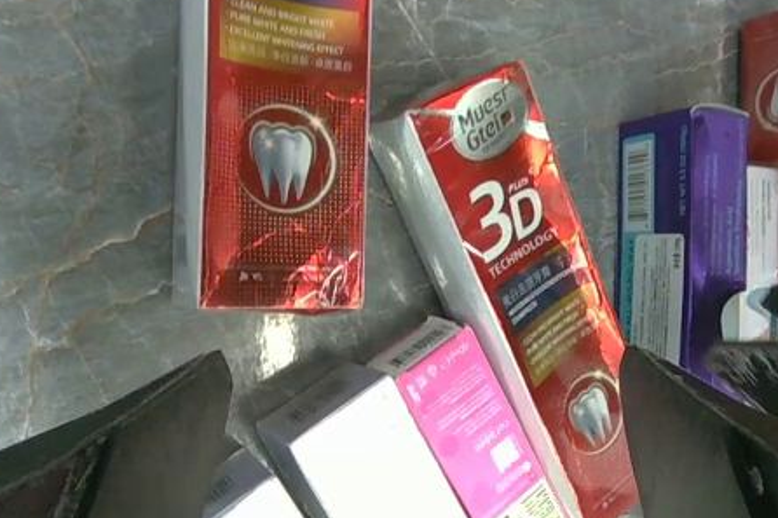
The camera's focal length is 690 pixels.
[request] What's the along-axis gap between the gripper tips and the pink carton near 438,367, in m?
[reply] 0.060m
